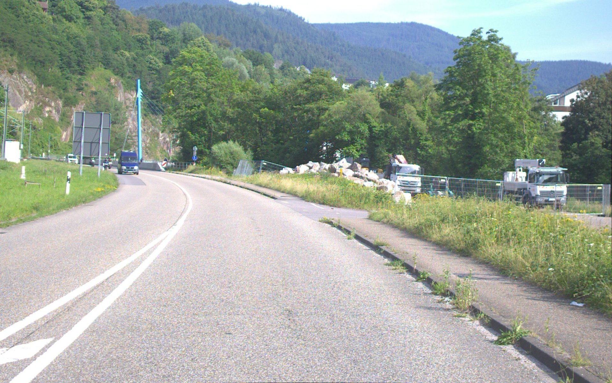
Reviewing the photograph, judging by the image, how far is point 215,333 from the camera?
10489mm

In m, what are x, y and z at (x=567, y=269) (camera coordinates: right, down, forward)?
(3.30, 1.02, 13.67)

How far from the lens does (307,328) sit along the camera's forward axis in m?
10.8

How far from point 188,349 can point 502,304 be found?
435 centimetres

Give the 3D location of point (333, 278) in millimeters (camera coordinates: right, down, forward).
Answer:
(434, 1318, 15901)

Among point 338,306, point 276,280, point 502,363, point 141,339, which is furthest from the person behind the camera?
point 276,280

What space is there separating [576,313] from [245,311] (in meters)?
3.59

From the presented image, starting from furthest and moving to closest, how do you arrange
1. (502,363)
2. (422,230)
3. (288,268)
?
1. (422,230)
2. (288,268)
3. (502,363)

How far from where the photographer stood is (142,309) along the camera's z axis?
12270mm

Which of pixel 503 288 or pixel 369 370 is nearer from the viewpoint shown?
pixel 369 370

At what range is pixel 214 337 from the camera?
33.6ft

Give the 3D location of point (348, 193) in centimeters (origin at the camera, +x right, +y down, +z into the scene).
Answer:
(207, 27, 5029)

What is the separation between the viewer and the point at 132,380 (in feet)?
26.7

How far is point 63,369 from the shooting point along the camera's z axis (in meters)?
8.50

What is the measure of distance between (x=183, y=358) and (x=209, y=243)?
45.9 ft

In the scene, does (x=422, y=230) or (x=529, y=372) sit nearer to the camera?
(x=529, y=372)

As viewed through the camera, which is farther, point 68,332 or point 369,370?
point 68,332

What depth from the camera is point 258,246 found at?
22072 mm

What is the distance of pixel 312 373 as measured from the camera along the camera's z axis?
8.44 m

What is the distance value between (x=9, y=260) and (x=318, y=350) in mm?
9695

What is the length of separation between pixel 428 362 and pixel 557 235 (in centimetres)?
921

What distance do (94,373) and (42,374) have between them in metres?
0.38

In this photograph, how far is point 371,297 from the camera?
1367cm
